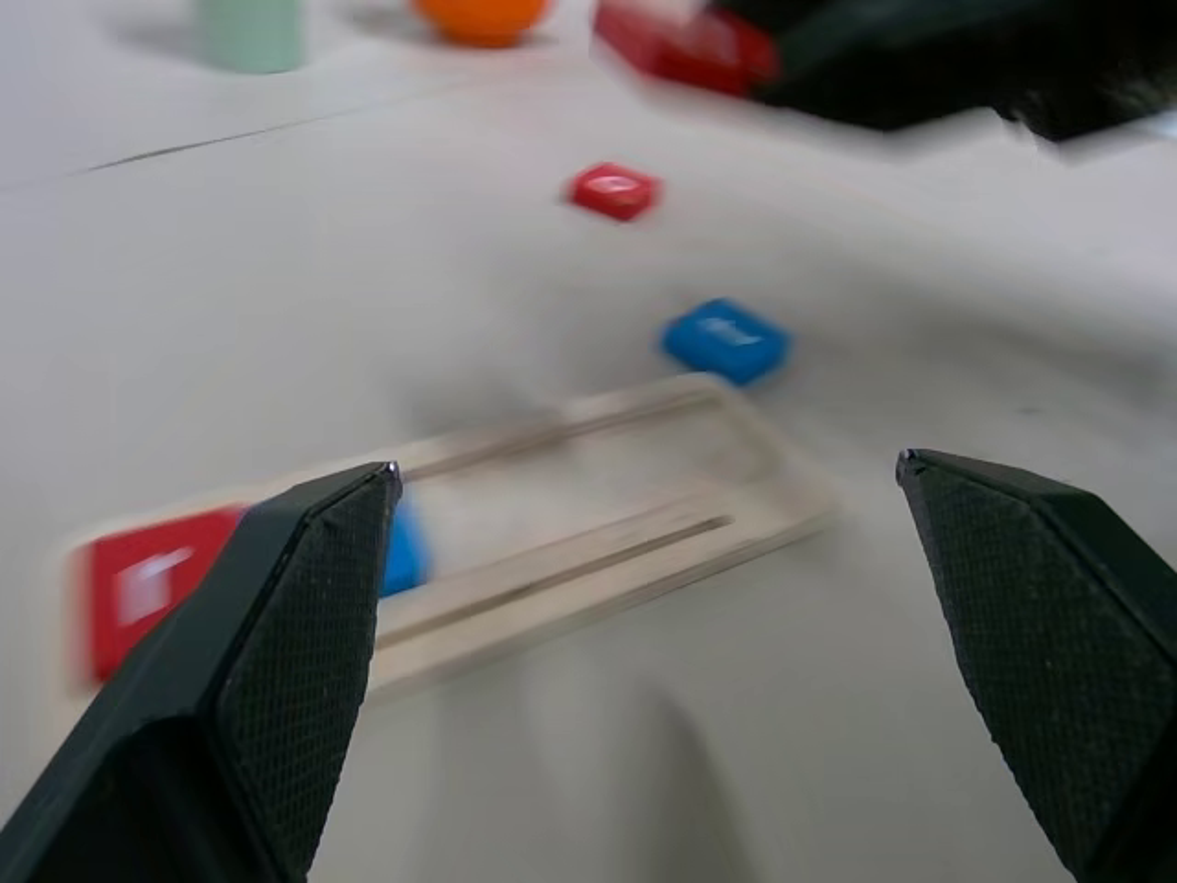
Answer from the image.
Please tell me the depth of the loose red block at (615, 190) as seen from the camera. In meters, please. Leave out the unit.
0.295
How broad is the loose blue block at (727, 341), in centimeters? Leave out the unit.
3.5
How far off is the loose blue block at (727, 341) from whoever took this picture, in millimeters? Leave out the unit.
223
